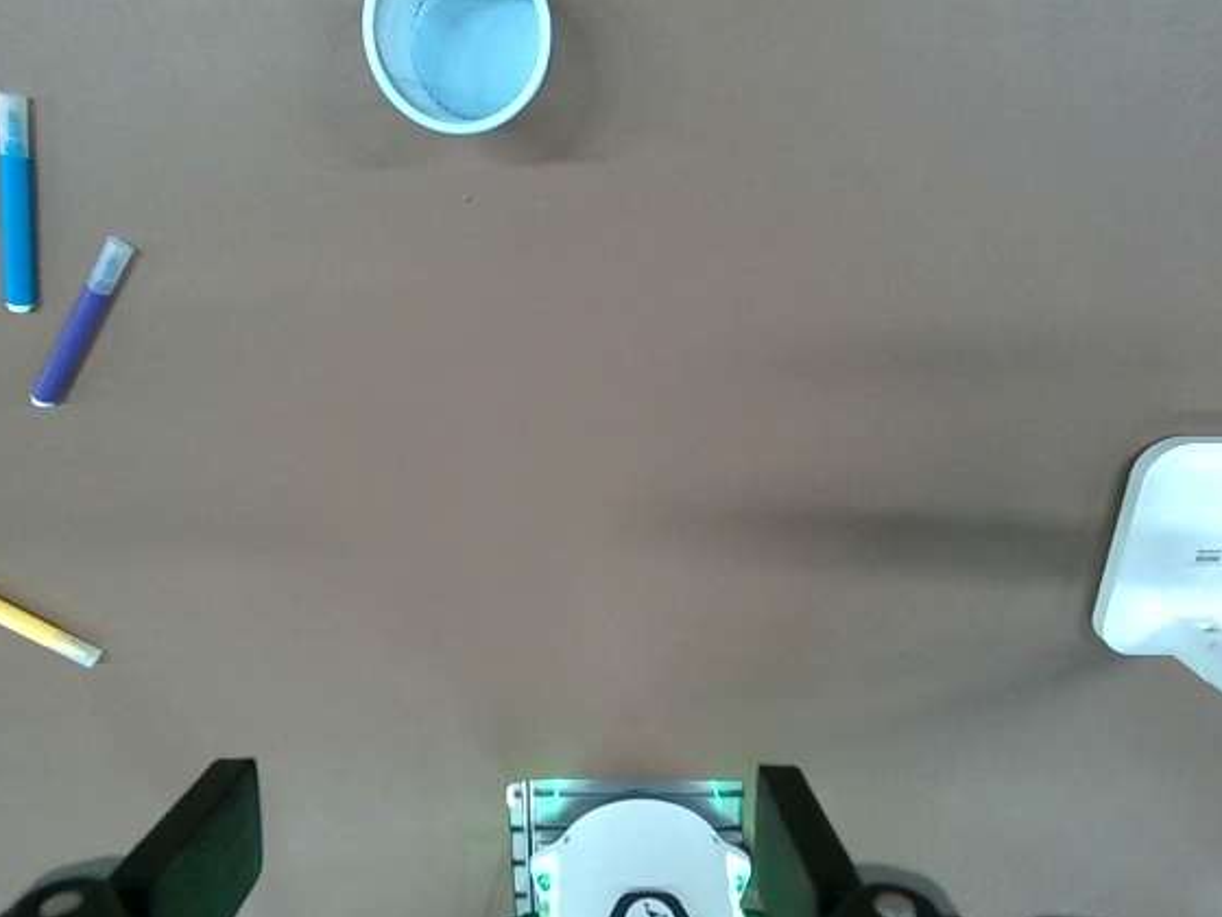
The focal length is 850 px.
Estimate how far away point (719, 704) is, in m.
0.668
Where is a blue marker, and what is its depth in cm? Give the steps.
Pixel: (12, 110)
Edge pixels: (12, 94), (19, 310)
Size in pixels = sqrt((19 - 12)**2 + (310 - 94)**2) = 216 px
Physical size ~ 13.1 cm
Depth = focal length * physical size / size in pixels = 850 * 13.1 / 216 = 51.6 cm
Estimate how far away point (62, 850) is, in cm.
74.2
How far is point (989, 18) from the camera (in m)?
0.481
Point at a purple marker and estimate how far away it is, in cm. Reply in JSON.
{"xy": [90, 308], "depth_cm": 54.8}
